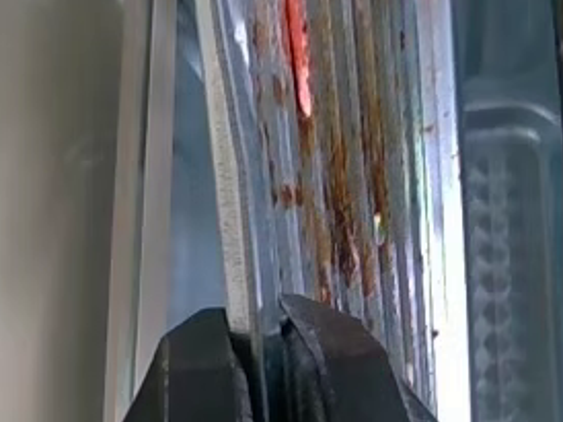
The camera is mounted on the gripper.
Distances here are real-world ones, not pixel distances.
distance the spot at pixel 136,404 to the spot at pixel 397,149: 0.112 metres.
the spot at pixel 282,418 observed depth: 0.077 metres.
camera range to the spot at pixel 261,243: 0.084 metres.
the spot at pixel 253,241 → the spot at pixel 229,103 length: 0.016 metres.
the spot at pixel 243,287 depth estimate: 0.082 metres.
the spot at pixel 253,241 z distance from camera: 0.083 metres.
